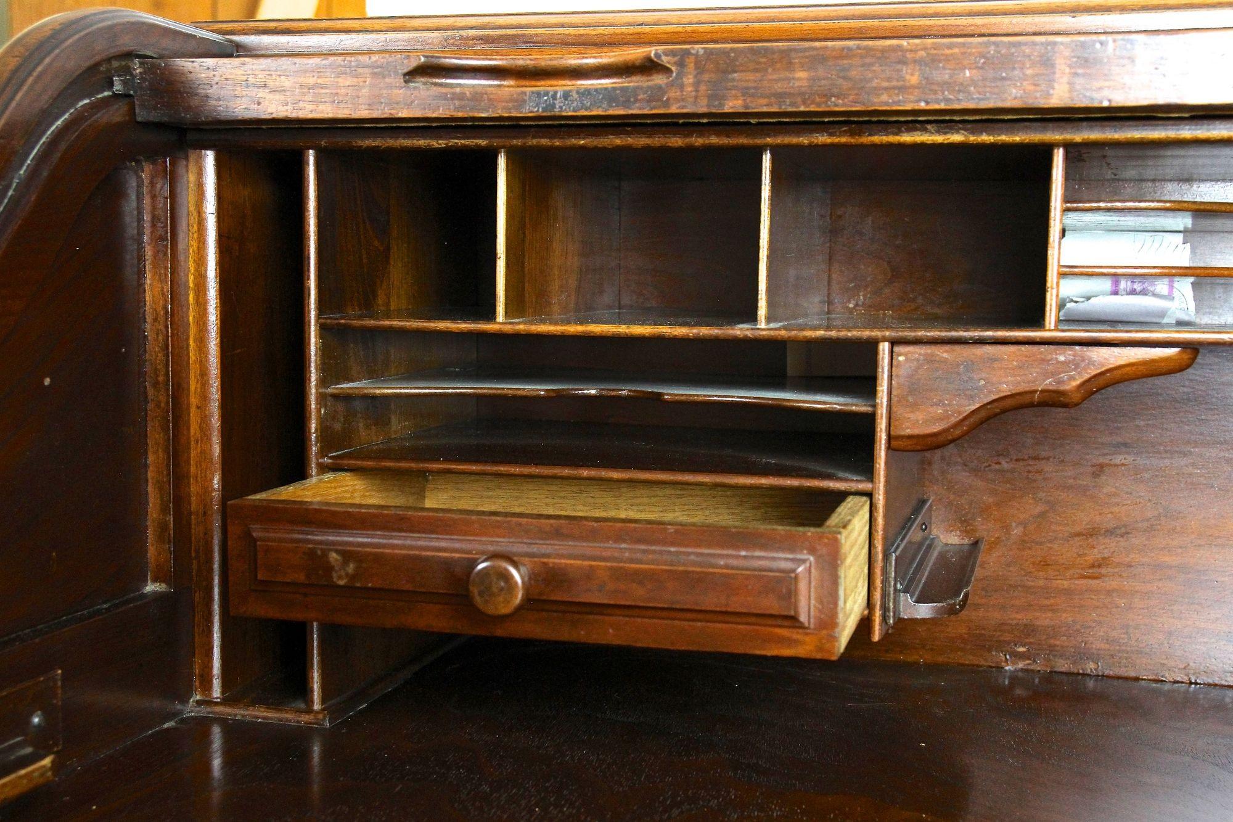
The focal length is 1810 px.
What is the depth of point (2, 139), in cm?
80.2
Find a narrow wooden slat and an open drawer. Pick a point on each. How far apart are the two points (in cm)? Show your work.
Narrow wooden slat: at (625, 453), depth ~ 94.9 cm
Open drawer: at (558, 560), depth ~ 82.7 cm
Offset in the image plane ~ 5.6 cm
Depth offset = 94.9 - 82.7 = 12.2 cm
Total distance = sqrt(offset in the image plane**2 + depth offset**2) = sqrt(5.6**2 + 12.2**2) = 13.4 cm
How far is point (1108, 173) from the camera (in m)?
0.995
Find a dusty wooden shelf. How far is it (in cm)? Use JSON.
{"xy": [689, 328], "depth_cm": 87.2}
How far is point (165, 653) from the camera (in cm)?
91.8
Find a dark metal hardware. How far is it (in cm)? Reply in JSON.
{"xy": [927, 570], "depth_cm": 96.4}
